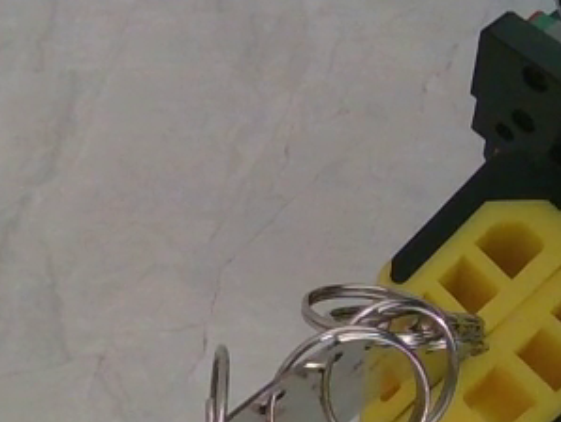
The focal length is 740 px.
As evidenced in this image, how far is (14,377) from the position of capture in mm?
359

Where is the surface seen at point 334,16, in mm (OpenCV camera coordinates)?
(38, -140, 541)

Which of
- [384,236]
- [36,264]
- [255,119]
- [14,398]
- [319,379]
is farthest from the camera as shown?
[255,119]

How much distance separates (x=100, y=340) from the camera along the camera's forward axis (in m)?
0.377

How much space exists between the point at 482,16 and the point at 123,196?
12.11 inches

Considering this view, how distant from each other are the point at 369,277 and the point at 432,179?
8.5 cm

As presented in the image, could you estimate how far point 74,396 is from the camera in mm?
358

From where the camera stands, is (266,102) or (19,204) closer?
(19,204)

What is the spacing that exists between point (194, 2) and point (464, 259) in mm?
415

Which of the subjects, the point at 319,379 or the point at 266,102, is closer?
the point at 319,379

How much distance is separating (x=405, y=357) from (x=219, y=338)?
0.819 ft

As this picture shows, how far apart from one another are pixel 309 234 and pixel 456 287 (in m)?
0.272

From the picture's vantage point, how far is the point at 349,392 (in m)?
0.146

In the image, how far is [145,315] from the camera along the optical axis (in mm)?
389

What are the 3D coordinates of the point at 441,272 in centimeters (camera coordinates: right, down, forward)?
(3.3, 1.3, 15.9)

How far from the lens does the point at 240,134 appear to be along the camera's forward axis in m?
0.468

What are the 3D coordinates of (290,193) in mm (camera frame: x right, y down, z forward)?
(5, -11, 447)

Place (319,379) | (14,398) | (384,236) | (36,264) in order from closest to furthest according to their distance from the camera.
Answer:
(319,379) < (14,398) < (36,264) < (384,236)

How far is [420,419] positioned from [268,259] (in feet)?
0.909

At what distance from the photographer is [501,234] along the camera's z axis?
0.160 m

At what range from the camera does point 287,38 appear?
1.711 feet

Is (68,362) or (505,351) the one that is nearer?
(505,351)

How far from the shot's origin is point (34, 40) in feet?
1.598
